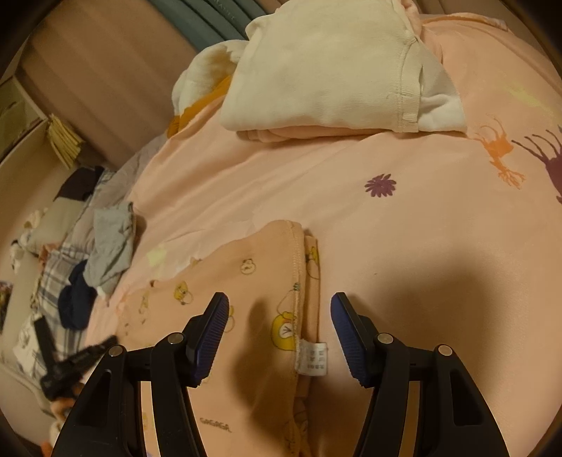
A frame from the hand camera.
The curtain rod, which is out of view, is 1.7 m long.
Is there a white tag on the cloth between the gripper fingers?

Yes, there is.

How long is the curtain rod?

The curtain rod is 1.7 m long.

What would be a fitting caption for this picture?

Black gripper fingers reach toward a folded peach cloth on a bed.

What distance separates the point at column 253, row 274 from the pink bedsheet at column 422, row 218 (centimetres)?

12.5

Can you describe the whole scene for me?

A folded peach cloth with small yellow printed figures lies on a peach sheet decorated with dark and orange prints, with black gripper fingers in front of it. A folded cream-coloured cloth sits at the top, and more fabrics and clothes are piled on the left. Brown and grey-green curtains hang in the background.

